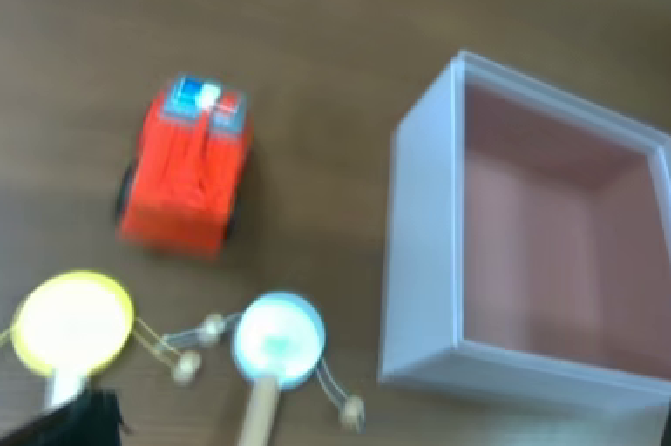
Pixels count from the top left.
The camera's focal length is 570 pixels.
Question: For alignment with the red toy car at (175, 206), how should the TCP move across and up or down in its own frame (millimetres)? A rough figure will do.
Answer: left: 103 mm, down: 40 mm

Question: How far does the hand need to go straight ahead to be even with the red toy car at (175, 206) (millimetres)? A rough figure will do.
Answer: 171 mm

